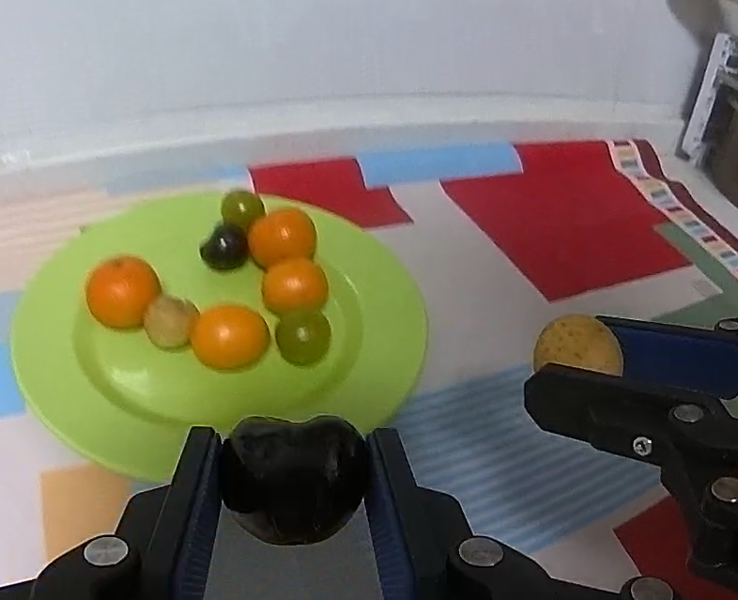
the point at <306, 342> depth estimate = 0.28 meters
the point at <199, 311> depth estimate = 0.28 meters
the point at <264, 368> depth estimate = 0.28 meters
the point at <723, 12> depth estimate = 0.53 meters
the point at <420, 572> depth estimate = 0.08 meters
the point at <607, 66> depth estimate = 0.52 meters
